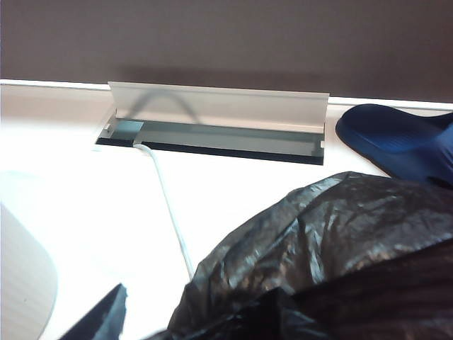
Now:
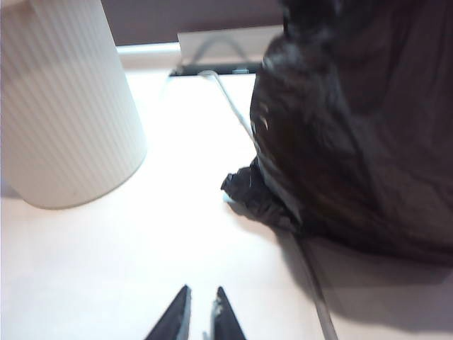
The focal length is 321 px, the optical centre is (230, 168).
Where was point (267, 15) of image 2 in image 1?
[222, 71]
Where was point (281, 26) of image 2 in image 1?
[239, 86]
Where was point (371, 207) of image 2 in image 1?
out of view
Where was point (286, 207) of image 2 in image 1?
out of view
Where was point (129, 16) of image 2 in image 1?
[43, 51]
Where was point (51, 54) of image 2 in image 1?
out of view
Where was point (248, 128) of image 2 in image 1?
[191, 266]
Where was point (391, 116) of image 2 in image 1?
out of view
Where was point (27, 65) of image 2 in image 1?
out of view
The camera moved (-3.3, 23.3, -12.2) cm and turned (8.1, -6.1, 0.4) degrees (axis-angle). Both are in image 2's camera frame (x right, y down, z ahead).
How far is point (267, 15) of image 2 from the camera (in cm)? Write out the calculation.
Same point in image 1: (222, 71)
Lens distortion: small
Corrected for the turn = (222, 71) rotated by (-8.1, 6.1, -0.4) degrees = (255, 119)
Parallax in y = 119 - 15 = 104 px
Pixels from centre = 119 - 168 = -49 px
Depth = (focal length · move down - pixels from centre · move ahead) / parallax = (321 · 23.3 - (-49) · (-12.2)) / 104 = (7479.3 - 597.8) / 104 = 6881.5 / 104 = 66.2 cm
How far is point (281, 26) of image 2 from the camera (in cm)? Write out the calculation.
Same point in image 1: (239, 86)
Lens distortion: small
Corrected for the turn = (239, 86) rotated by (-8.1, 6.1, -0.4) degrees = (272, 132)
Parallax in y = 132 - 26 = 106 px
Pixels from centre = 132 - 168 = -36 px
Depth = (focal length · move down - pixels from centre · move ahead) / parallax = (321 · 23.3 - (-36) · (-12.2)) / 106 = (7479.3 - 439.2) / 106 = 7040.1 / 106 = 66.4 cm
